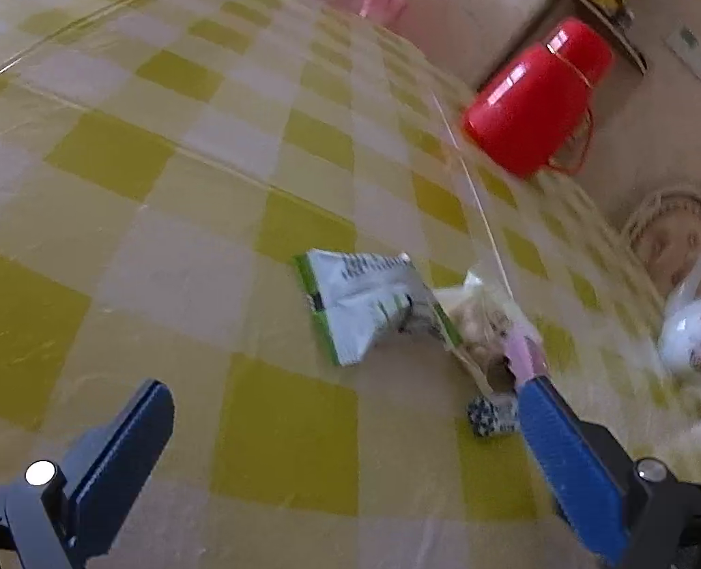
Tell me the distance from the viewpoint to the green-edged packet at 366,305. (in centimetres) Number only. 18.1
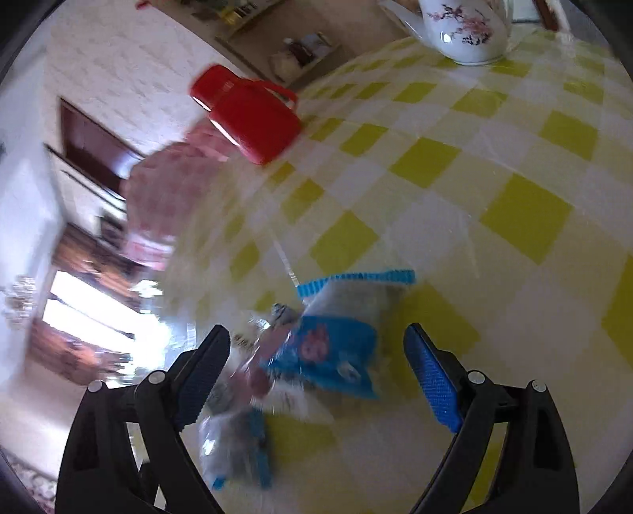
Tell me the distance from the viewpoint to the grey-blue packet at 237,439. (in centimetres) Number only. 14.6
